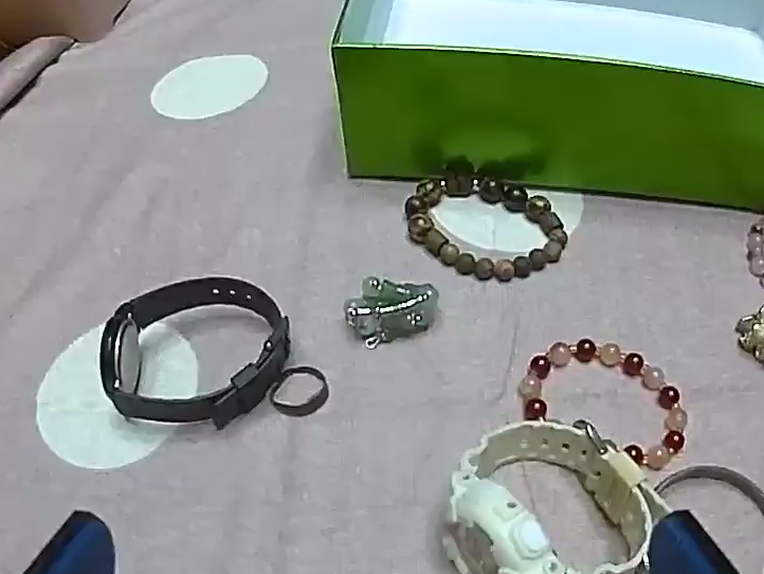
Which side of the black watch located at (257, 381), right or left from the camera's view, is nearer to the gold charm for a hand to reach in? right
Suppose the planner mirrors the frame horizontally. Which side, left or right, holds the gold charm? left
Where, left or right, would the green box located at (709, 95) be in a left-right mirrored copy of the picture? left
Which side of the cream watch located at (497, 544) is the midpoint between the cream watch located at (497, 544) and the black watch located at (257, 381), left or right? left
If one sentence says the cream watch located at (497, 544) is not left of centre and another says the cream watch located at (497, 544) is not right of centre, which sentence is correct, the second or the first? the first
